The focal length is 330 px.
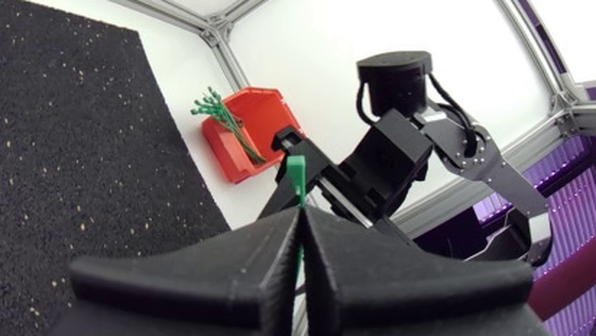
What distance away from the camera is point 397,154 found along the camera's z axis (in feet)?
0.735

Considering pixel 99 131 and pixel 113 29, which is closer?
pixel 99 131

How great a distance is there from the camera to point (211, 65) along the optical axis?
80.2 cm

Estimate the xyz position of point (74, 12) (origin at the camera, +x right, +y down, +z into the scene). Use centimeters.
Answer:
(-35.3, -22.9, 38.2)

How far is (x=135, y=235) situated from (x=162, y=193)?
0.089 m

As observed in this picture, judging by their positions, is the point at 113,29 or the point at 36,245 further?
the point at 113,29

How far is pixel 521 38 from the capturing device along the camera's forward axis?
67.6 cm

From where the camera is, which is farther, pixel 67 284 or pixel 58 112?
pixel 58 112

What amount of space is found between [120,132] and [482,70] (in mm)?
812

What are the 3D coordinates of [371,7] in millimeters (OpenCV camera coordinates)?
(193, -413, 769)

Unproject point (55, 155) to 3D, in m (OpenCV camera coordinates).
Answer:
(-0.251, -0.004, 0.273)

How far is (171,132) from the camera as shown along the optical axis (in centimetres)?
49.2

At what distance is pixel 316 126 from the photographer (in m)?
0.858

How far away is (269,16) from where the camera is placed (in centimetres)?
83.9

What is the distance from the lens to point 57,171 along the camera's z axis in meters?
0.268

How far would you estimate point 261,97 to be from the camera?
68.1cm

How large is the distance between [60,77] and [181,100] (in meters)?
0.284

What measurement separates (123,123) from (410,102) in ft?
1.167

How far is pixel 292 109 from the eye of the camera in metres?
0.866

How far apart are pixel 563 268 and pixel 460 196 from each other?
1.830m

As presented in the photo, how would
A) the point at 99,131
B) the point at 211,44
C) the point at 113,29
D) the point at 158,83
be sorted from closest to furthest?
the point at 99,131 → the point at 113,29 → the point at 158,83 → the point at 211,44

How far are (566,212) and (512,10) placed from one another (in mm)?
2413

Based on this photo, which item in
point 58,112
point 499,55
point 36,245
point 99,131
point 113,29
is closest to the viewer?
point 36,245
